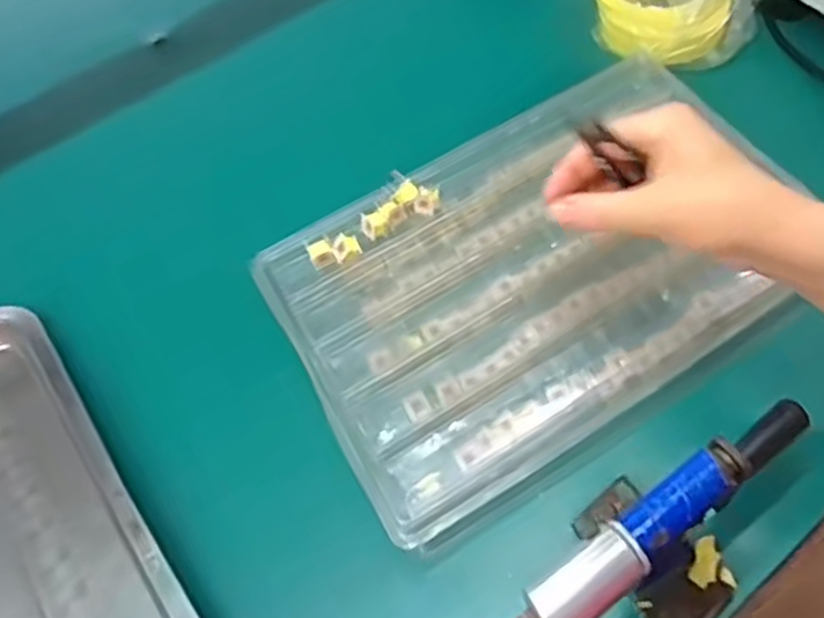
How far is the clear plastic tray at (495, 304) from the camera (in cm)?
48.8
